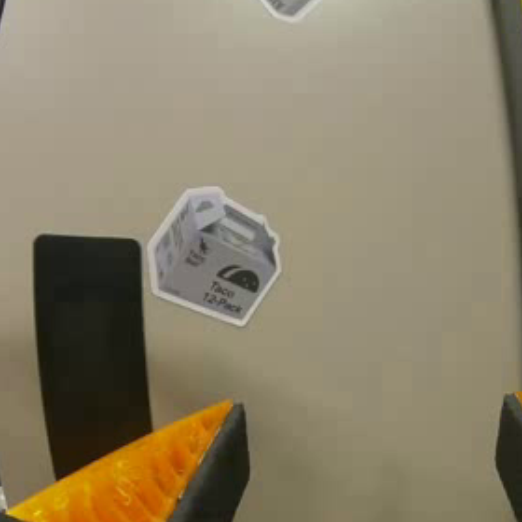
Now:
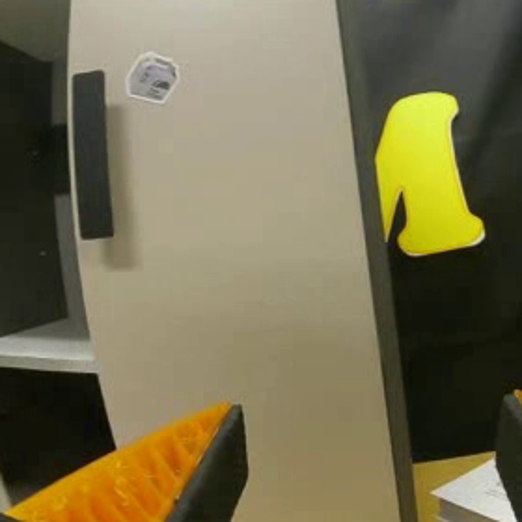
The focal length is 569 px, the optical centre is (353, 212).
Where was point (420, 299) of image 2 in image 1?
out of view
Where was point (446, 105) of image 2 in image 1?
out of view
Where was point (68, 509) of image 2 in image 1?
on the gripper
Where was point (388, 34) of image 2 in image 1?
out of view
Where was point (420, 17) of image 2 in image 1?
out of view
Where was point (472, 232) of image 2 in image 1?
out of view
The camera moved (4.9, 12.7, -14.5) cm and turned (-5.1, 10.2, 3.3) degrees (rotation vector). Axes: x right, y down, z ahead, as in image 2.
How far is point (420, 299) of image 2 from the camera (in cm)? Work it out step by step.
Match in image 1: out of view, so can't triangulate
Depth by eye ≈ 91.9 cm
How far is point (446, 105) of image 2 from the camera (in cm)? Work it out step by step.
Match in image 1: out of view, so can't triangulate
Depth by eye ≈ 91.5 cm
